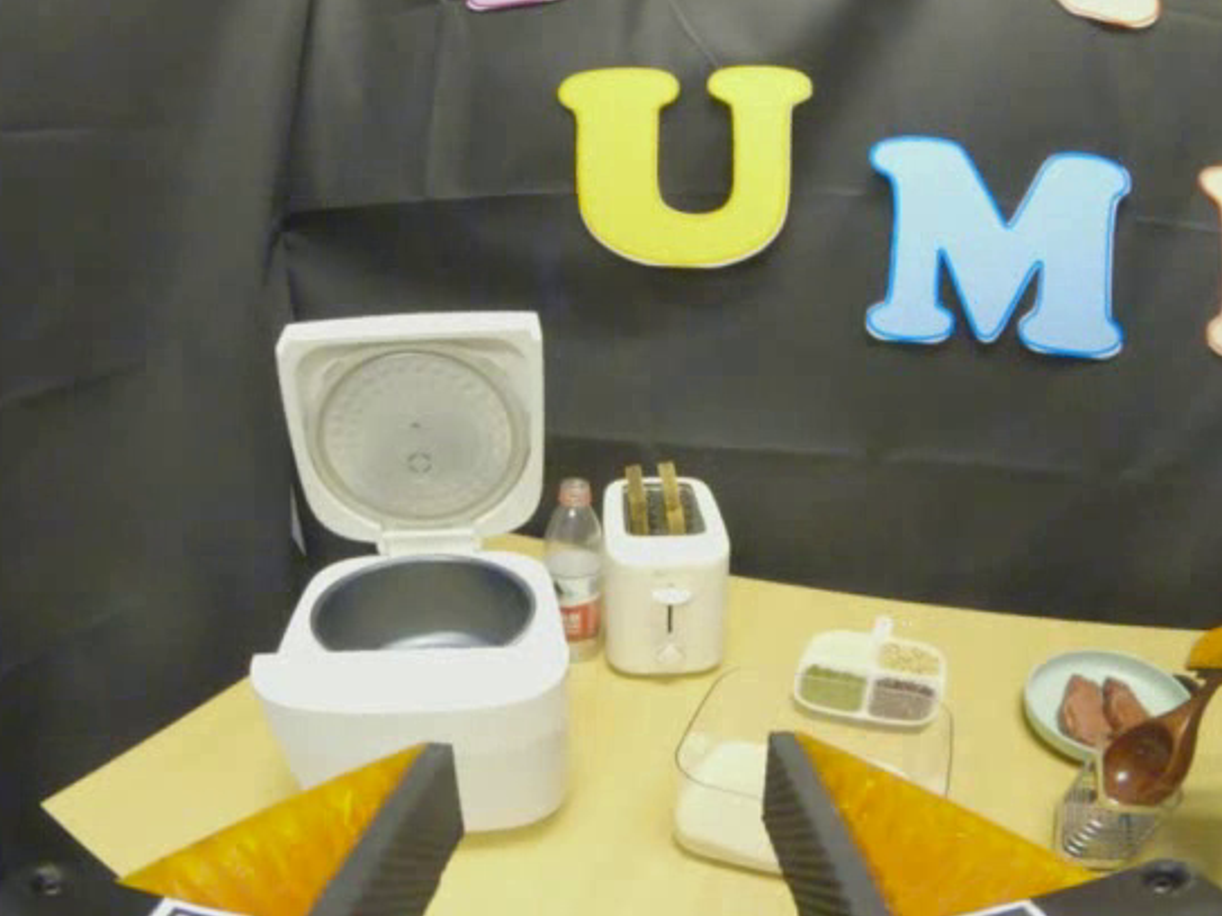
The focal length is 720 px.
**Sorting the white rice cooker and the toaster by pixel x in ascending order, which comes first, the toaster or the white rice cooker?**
the white rice cooker

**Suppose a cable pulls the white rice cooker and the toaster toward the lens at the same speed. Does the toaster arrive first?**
no

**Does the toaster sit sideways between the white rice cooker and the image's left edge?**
no

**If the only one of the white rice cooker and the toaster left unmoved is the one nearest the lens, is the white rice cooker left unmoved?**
yes

